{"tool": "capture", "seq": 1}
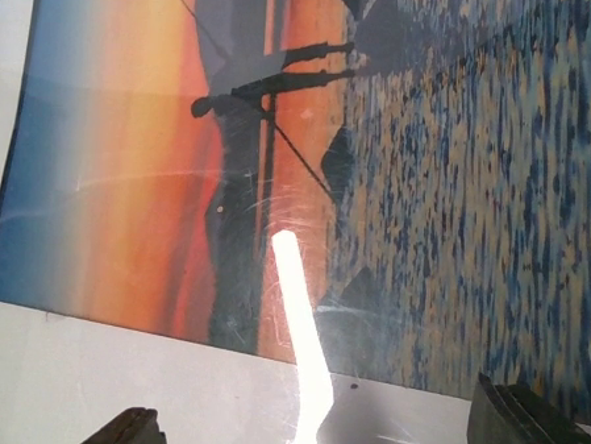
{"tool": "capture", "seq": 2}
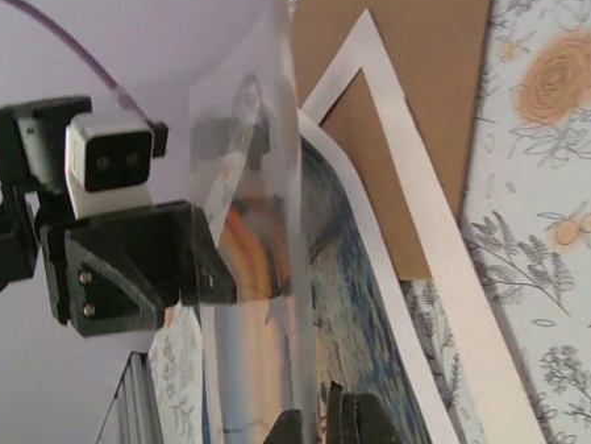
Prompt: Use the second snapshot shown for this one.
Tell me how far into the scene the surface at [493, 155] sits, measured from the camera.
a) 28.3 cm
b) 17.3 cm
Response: a

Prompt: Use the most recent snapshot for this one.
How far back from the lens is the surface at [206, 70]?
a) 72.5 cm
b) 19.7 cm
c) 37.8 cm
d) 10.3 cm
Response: a

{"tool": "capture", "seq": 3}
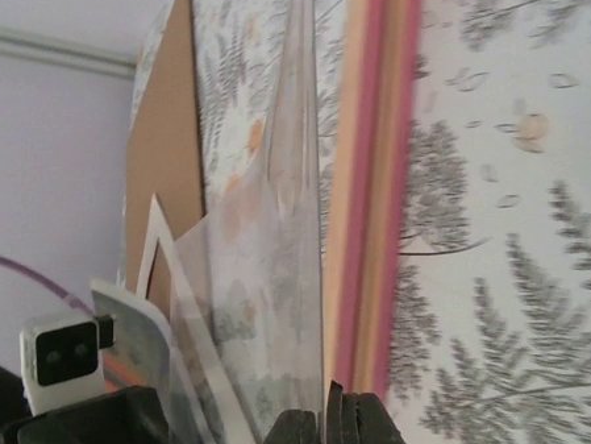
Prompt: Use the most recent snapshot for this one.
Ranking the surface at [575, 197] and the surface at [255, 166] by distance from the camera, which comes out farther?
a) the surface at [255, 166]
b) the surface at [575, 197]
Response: a

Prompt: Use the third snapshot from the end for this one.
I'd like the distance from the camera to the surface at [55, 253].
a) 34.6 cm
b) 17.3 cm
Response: b

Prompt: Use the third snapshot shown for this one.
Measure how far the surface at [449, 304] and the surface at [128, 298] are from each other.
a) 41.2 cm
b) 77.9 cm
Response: a

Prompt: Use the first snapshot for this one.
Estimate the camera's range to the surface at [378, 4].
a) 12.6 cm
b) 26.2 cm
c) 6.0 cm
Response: a

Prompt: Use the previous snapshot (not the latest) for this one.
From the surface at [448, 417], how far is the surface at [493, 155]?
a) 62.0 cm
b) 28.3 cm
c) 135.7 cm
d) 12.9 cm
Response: d

